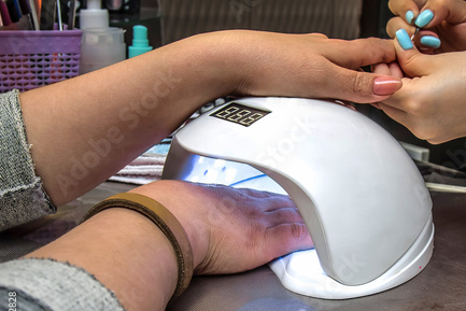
1. Along the viewing direction, how far away is the brown leather bracelet at pixel (161, 224), in mm? A rough figure will do. Answer in a sentence.
Relative to the camera, the brown leather bracelet at pixel (161, 224) sits at a depth of 515 mm.
